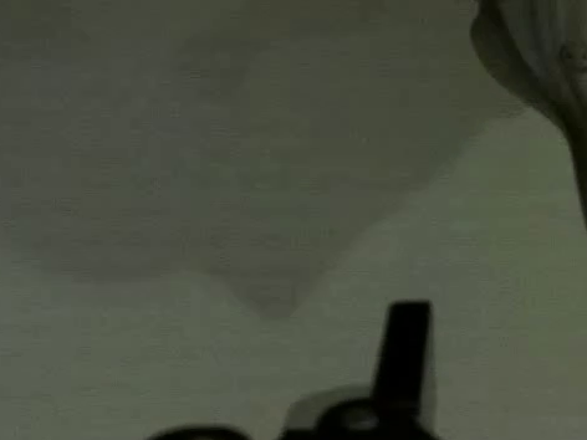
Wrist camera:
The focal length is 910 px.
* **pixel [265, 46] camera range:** 38.9 centimeters
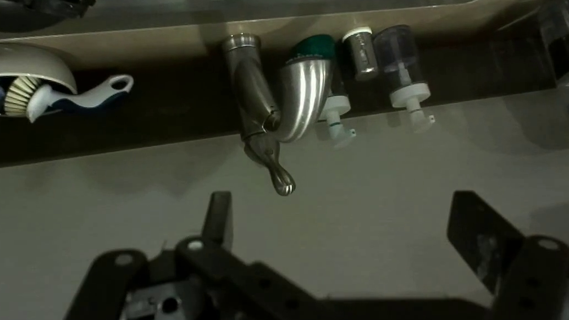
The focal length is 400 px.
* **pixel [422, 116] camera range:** 61.5 centimeters
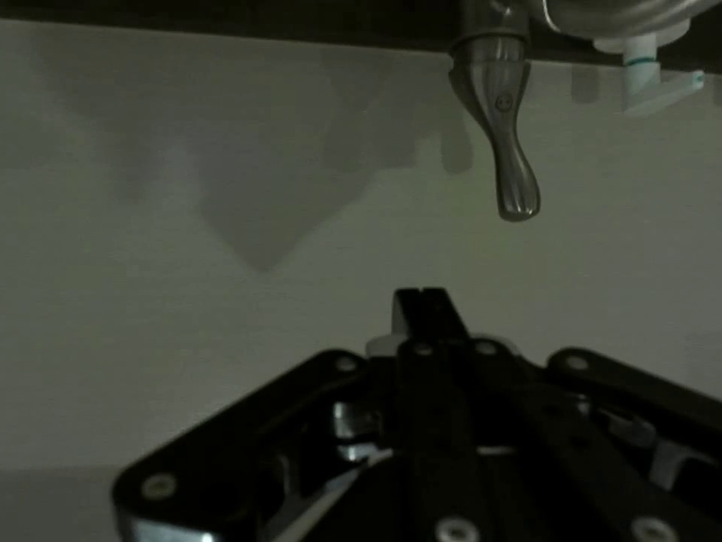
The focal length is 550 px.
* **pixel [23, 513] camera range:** 38.2 centimeters
